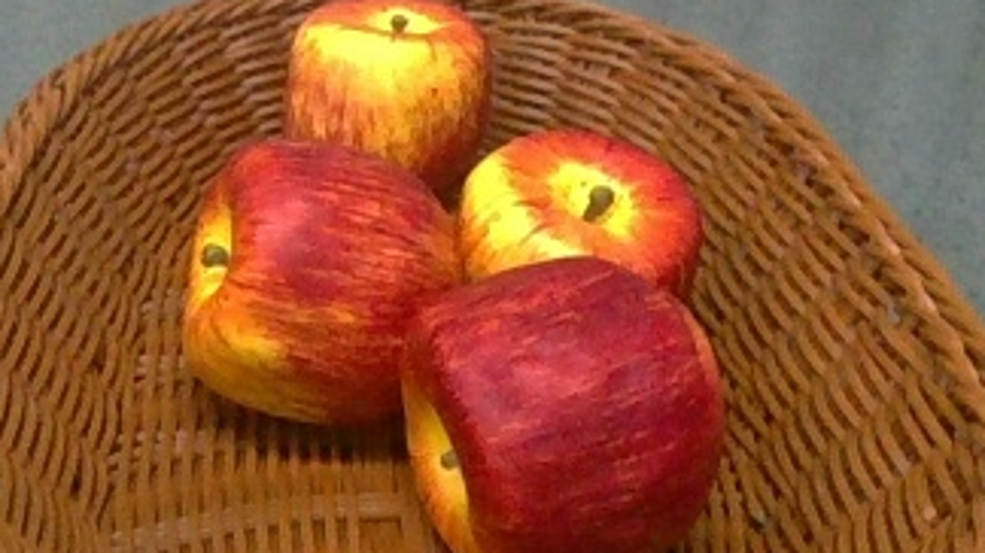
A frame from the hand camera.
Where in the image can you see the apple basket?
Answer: 83,338
